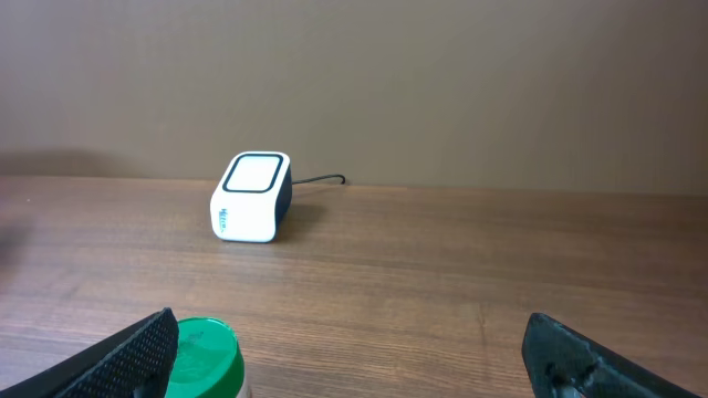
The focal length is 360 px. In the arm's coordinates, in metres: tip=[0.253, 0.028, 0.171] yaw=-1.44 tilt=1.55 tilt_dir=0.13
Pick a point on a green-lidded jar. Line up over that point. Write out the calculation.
Green-lidded jar: at (207, 376)
Where the gripper would land: below the image
Error right in the image ≈ -0.084 m
Error up in the image ≈ 0.067 m
Image right, in the arm's axes = (cos(yaw), sin(yaw)) = (cos(-1.44), sin(-1.44)) = (0.130, -0.991)
Image up, in the arm's axes = (-sin(yaw), cos(yaw)) = (0.991, 0.130)
Move = error right · image right + error up · image up = -0.084 · (0.130, -0.991) + 0.067 · (0.991, 0.130) = (0.055, 0.092) m
New position = tip + move = (0.253, 0.028) + (0.055, 0.092) = (0.308, 0.120) m
Distance to move = √(0.055² + 0.092²) = 0.107 m
Lined up to begin with (within 0.02 m)? 0.107 ≥ 0.02, so no
